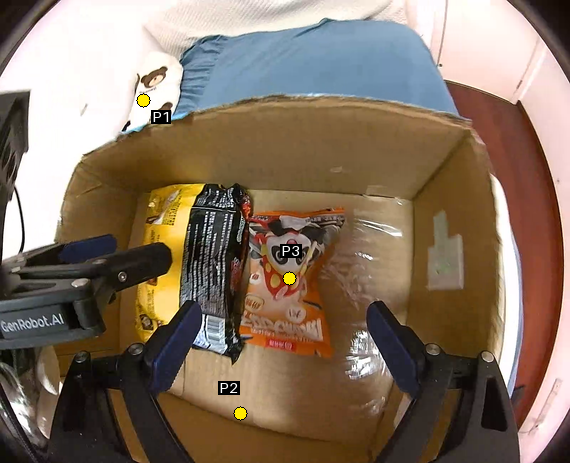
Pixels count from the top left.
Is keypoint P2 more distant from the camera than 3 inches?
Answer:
yes
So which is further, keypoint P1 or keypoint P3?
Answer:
Keypoint P1 is more distant.
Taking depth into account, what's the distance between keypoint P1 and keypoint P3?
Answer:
That's roughly 44.7 inches.
